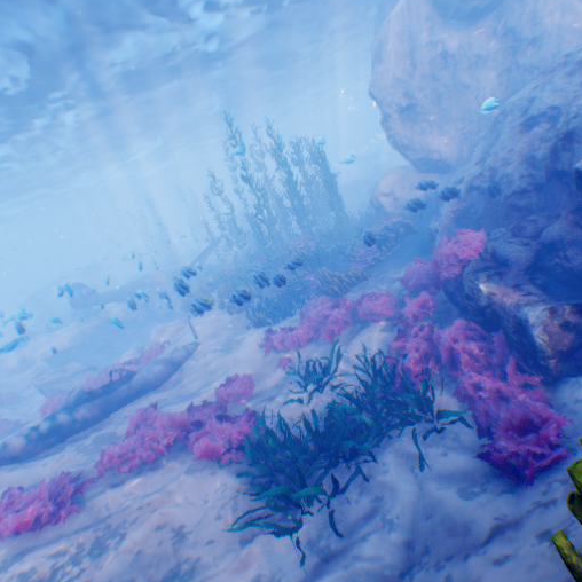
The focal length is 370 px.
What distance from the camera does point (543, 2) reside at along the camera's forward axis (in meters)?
13.0

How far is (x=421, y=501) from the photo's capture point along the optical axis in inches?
218

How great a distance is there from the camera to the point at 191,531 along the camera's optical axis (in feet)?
20.8

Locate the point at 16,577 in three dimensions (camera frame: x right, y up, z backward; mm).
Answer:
(-4152, -4309, -5936)

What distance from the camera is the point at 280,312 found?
15.3m

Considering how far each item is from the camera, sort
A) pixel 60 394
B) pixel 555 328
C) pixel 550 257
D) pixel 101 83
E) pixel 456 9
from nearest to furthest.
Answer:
pixel 555 328 < pixel 550 257 < pixel 60 394 < pixel 456 9 < pixel 101 83

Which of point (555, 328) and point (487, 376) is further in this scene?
point (487, 376)

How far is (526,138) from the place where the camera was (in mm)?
10084

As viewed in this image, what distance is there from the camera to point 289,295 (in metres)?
15.5

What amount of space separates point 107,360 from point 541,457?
26463 mm

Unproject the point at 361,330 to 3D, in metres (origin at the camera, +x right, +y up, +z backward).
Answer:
(1.94, -1.05, -10.19)

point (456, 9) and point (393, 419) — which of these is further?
point (456, 9)

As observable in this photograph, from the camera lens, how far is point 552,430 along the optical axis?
4622 mm

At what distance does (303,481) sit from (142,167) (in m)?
49.1

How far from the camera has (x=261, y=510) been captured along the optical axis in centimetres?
633

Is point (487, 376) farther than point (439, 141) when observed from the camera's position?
No

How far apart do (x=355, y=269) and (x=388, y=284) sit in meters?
3.16

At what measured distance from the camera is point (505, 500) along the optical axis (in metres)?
4.59

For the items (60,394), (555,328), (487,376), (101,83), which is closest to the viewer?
(555,328)

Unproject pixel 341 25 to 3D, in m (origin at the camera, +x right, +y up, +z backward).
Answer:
(3.39, 17.67, -23.00)

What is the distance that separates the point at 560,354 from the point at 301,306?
9098 millimetres

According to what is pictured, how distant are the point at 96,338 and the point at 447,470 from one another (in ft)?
82.1

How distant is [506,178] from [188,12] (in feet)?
47.2
